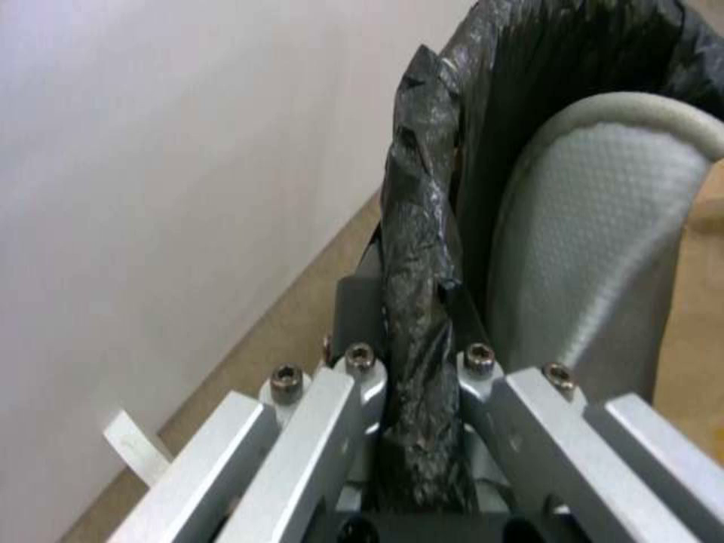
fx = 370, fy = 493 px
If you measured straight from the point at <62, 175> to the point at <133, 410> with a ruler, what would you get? 0.234 m.
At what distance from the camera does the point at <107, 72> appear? 0.241 m.
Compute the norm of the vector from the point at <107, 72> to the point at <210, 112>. 0.072 m.
